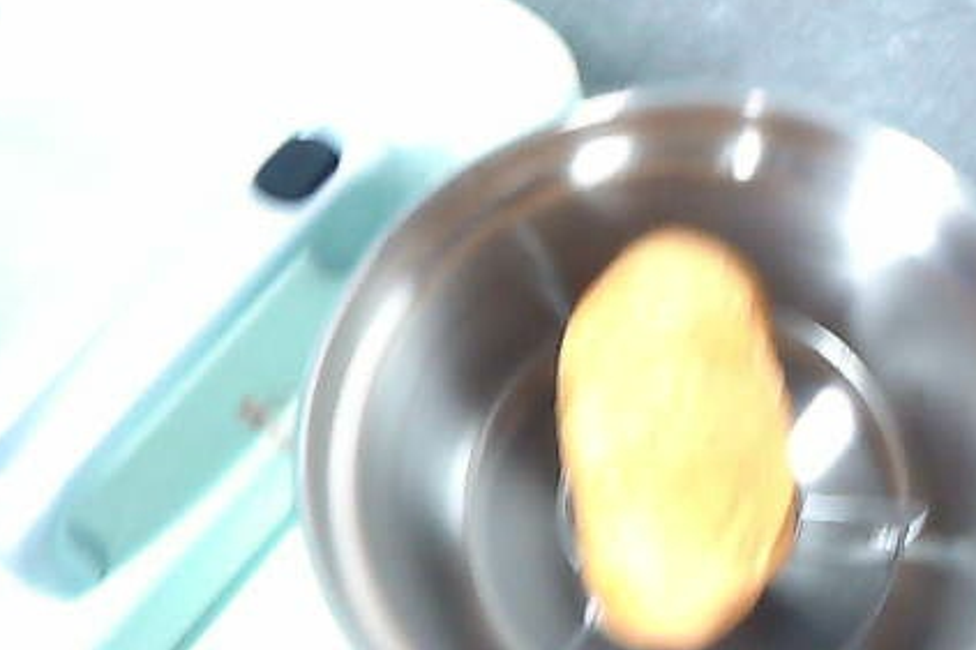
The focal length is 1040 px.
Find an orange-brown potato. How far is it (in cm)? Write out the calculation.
Location: (670, 392)
Edges: (562, 449), (788, 431)
Size in pixels = √((788 − 562)² + (449 − 431)²) = 227 px
Actual size ≈ 4.6 cm
Distance = focal length × actual size / size in pixels = 1040 × 4.6 / 227 = 21.1 cm
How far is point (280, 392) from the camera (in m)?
0.270
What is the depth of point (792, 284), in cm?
24.4
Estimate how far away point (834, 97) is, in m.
0.383
